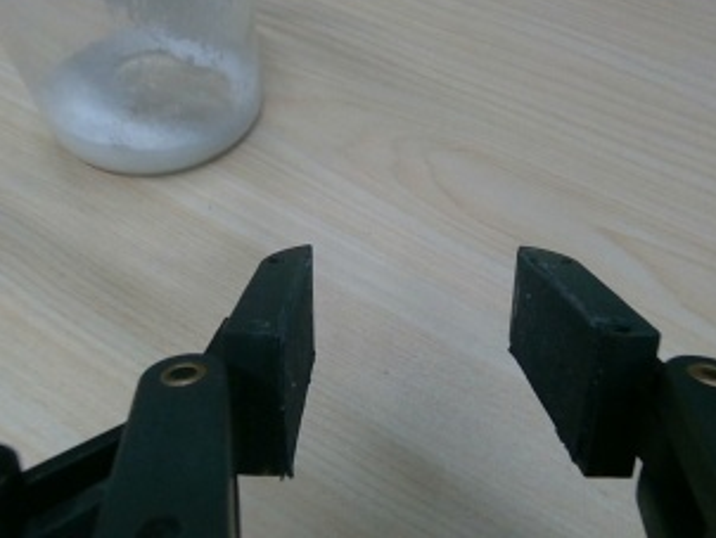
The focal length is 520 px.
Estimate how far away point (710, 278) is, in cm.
17.7
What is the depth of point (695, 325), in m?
0.17
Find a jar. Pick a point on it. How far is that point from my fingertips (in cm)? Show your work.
Where the fingertips would meet: at (409, 283), depth ≈ 11.2 cm
Jar: at (152, 88), depth ≈ 15.8 cm
Ahead = object depth - fingertip depth = 15.8 - 11.2 = 4.6 cm
Right of the fingertips ≈ -7.5 cm
Down from the fingertips ≈ -5.7 cm
Distance = √(ahead² + right² + down²) = √(4.6² + (-7.5)² + (-5.7)²) = 10.5 cm
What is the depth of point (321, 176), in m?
0.19
